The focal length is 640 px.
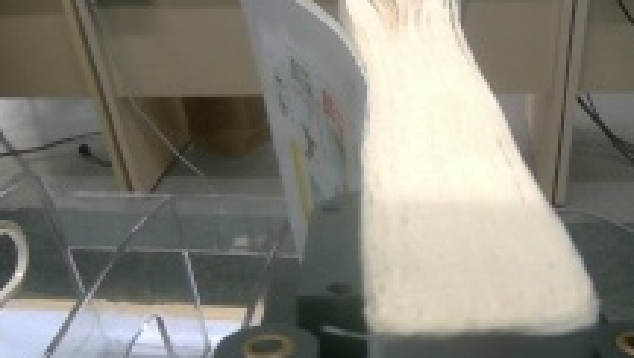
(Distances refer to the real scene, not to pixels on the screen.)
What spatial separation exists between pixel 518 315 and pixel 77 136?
7.982 ft

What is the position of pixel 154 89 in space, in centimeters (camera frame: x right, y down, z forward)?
(-42.4, -23.4, 172.2)

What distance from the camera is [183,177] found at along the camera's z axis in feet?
6.510

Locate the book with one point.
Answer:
(459, 230)

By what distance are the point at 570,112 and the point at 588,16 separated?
0.241 m

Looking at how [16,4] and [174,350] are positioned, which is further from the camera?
[16,4]

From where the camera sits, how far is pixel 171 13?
1.579m

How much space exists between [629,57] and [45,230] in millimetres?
1400

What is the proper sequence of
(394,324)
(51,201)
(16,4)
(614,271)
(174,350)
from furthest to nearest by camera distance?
(16,4)
(614,271)
(174,350)
(51,201)
(394,324)

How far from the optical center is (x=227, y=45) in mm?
1598

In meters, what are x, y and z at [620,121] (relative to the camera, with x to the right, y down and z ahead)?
(0.980, -0.184, 1.994)

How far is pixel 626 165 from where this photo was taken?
1.789 meters

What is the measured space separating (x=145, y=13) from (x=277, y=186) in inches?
23.29

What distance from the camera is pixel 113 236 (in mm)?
350

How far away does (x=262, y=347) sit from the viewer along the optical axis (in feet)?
0.243

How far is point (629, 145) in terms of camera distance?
1.865 meters

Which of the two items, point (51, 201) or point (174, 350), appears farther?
point (174, 350)

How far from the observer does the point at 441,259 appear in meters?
0.069
